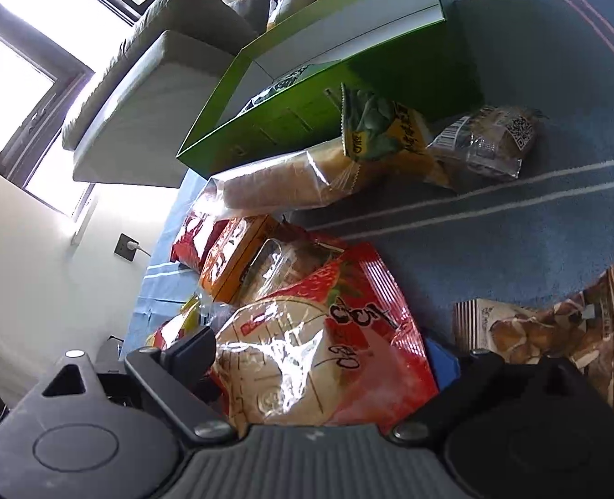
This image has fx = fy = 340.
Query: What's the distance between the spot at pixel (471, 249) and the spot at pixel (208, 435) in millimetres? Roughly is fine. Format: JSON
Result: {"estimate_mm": 144}
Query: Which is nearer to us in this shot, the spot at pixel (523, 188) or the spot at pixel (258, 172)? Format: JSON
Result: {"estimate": "spot at pixel (523, 188)"}
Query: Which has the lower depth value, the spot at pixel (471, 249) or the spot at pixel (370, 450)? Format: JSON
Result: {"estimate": "spot at pixel (370, 450)"}
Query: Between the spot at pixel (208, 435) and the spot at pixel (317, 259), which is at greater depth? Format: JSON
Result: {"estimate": "spot at pixel (317, 259)"}
